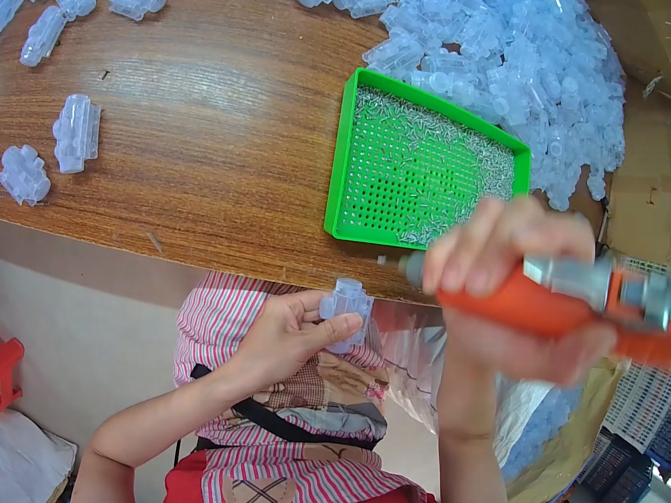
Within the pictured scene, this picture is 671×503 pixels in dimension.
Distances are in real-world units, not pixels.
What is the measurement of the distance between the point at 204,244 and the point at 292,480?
221 mm

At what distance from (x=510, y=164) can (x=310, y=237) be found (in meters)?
0.27

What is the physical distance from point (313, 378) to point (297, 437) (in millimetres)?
80

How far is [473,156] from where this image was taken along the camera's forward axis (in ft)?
0.97

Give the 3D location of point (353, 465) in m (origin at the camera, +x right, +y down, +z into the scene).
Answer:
(0.022, 0.199, 0.222)

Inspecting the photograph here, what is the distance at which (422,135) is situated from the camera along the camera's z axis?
0.885 feet

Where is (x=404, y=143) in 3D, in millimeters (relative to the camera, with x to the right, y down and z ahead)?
(68, -104, 267)

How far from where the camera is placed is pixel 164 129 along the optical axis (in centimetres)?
20.5

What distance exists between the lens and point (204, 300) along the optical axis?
0.34 metres

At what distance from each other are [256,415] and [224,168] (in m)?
0.28

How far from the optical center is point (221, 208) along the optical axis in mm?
236

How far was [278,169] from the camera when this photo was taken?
0.809ft

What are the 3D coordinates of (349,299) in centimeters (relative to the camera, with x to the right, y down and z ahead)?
(1.3, 4.3, 26.1)

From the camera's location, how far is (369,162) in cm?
26.0

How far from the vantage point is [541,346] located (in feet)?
0.35

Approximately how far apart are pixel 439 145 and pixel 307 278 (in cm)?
19.0

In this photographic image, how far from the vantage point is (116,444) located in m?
0.18
